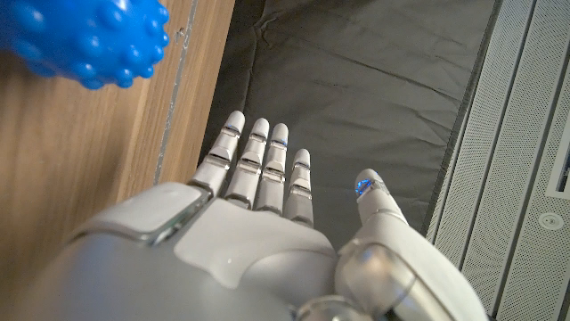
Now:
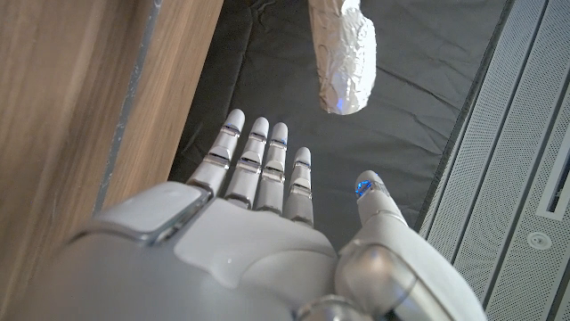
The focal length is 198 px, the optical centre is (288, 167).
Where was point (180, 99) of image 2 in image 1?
[199, 119]
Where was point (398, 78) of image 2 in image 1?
[398, 78]
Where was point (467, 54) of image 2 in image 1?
[462, 48]
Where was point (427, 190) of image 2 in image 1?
[434, 181]
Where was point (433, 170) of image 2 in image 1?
[439, 162]
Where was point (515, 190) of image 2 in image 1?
[522, 173]
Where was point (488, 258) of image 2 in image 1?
[501, 242]
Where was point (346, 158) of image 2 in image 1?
[354, 157]
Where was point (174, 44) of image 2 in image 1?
[195, 73]
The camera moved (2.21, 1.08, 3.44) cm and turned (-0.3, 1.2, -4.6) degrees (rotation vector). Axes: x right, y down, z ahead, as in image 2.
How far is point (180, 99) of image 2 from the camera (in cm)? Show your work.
Same point in image 1: (199, 119)
Lens distortion: small
Without the rotation = (199, 119) rotated by (0.3, -1.2, 4.6) degrees = (198, 110)
Disparity in x = 198 − 180 = 18 px
Pixels from centre = 198 − 288 = -90 px
Depth = (focal length × move right − pixels from centre × move ahead) / disparity = (198 × 2.21 − (-90) × 3.44) / 18 = (437.58 − (-309.6)) / 18 = 747.18 / 18 = 41.5 cm
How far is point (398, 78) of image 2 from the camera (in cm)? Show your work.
Same point in image 1: (398, 78)
Lens distortion: small, but non-square pixels can throw off triangulation
Depth by eye ≈ 62.1 cm
